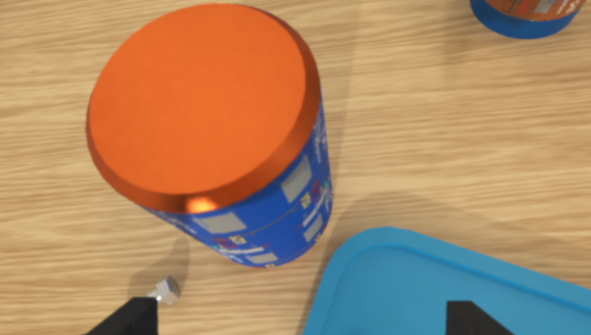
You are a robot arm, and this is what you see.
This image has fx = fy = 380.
**Question:** distance from the can at (218, 131) to the bolt at (165, 291)?
**Answer:** 117 millimetres.

**Question:** Distance of the spot at pixel (553, 251) from the lens?
**Answer:** 185 millimetres.

**Question:** Along the viewing direction, how far away is the bolt at (165, 291)?
**Answer:** 188 millimetres.

**Question:** Need depth of the spot at pixel (359, 61) from the camera.
**Answer:** 242 millimetres.

**Question:** Quick one: depth of the can at (218, 131)?
**Answer:** 106 millimetres.

**Question:** please estimate depth for the spot at pixel (509, 250)
**Answer:** 188 millimetres.

